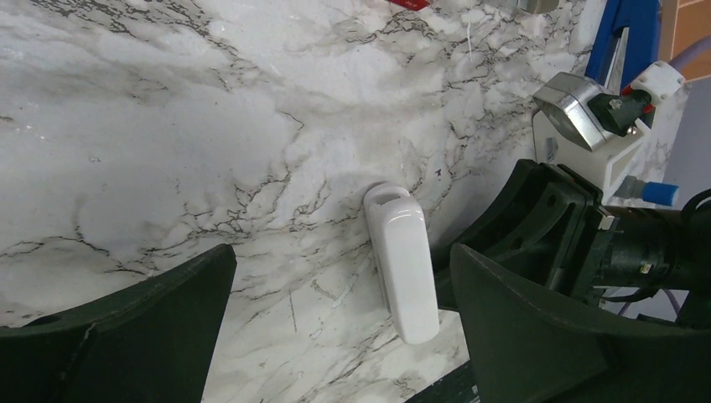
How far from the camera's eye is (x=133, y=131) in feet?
0.48

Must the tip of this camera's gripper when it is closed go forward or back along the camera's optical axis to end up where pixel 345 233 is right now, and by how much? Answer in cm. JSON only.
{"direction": "forward", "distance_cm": 8.1}

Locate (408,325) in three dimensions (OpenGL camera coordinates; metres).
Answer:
(0.032, -0.077, -0.234)

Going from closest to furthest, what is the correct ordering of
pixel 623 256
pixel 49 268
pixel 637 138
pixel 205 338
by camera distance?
1. pixel 205 338
2. pixel 49 268
3. pixel 637 138
4. pixel 623 256

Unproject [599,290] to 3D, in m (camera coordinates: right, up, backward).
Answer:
(0.165, -0.058, -0.246)

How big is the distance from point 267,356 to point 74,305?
0.348 ft

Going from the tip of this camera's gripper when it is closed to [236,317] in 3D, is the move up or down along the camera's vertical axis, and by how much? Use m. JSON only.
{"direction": "down", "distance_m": 0.043}

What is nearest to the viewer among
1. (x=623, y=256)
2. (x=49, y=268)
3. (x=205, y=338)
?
(x=205, y=338)

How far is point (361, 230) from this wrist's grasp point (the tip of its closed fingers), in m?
0.09

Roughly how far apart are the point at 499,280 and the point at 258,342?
161mm

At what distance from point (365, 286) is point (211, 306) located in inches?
5.67

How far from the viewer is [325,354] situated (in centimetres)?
25.0

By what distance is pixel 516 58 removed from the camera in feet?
0.94

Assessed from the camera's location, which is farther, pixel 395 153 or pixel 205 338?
pixel 395 153

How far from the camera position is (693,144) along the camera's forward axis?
0.60 metres

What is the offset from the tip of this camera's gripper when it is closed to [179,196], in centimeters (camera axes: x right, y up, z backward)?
(-7.4, 2.3, -1.6)

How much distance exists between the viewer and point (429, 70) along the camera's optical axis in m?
0.23

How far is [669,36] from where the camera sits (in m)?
0.36

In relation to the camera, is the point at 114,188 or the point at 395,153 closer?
the point at 114,188

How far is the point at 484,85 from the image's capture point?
0.888 feet

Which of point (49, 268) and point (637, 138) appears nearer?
point (49, 268)

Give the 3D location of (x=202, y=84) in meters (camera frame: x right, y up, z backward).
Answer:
(-0.068, 0.053, -0.158)

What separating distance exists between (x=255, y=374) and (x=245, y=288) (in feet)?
0.20

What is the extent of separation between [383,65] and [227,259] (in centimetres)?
14.2

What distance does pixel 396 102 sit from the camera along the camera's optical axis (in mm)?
225

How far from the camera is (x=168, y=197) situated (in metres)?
0.16

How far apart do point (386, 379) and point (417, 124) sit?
0.21m
